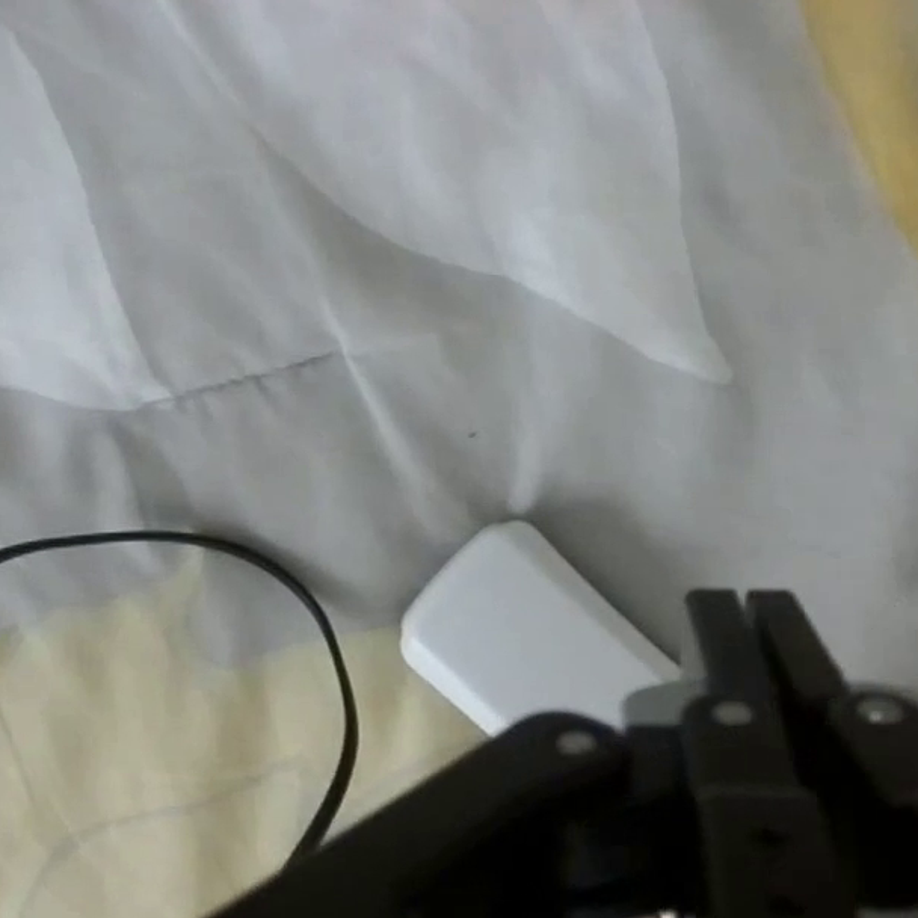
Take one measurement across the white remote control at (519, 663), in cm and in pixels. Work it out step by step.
Real size ≈ 4.4 cm
Edges: (468, 716), (591, 589)
Size in the image = √((591 − 468)² + (716 − 589)²) = 177 px
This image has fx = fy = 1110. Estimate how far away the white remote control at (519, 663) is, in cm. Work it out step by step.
Distance = focal length × real size ÷ size in the image = 1110 × 4.4 ÷ 177 = 27.6 cm
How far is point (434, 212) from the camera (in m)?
0.27
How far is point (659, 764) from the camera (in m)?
0.12
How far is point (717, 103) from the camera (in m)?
0.27
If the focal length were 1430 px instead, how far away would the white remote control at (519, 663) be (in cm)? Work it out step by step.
Distance = focal length × real size ÷ size in the image = 1430 × 4.4 ÷ 177 = 35.5 cm
